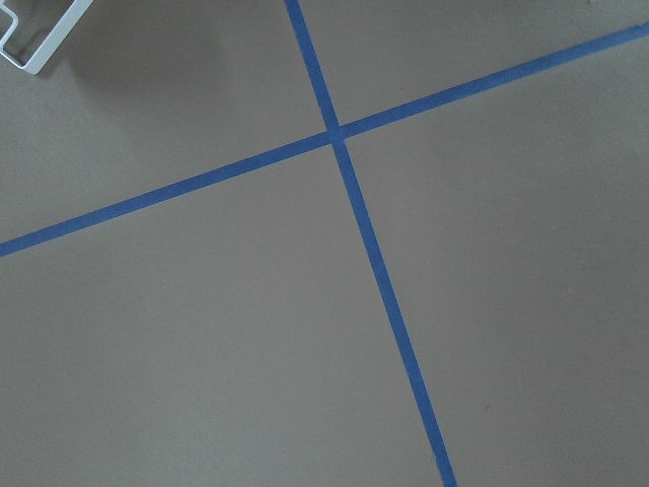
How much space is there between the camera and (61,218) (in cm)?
36.4

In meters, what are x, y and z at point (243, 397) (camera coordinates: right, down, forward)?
(-0.062, 0.115, 0.361)

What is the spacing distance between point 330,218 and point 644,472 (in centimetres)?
30.0

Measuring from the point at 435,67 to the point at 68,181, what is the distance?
0.952 ft

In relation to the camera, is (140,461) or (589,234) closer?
(589,234)

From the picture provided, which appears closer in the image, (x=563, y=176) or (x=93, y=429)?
(x=563, y=176)

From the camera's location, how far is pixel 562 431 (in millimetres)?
350

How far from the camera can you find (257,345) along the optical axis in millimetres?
359

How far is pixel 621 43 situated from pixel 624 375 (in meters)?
0.242

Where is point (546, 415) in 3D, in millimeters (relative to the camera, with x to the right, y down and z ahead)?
(164, 126, 350)

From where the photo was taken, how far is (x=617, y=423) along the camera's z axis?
34.7 centimetres

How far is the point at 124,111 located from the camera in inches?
14.10

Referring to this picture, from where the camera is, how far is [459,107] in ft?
1.133

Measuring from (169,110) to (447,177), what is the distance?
214 millimetres

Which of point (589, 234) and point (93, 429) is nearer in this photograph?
point (589, 234)

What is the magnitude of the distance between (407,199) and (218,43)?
0.183 meters

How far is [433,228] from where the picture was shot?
349 mm

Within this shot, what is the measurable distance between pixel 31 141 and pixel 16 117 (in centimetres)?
2.2

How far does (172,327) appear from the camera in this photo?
362 millimetres

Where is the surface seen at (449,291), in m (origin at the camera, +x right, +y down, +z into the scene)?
(0.093, 0.034, 0.350)

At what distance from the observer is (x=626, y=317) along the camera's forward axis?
0.344 metres
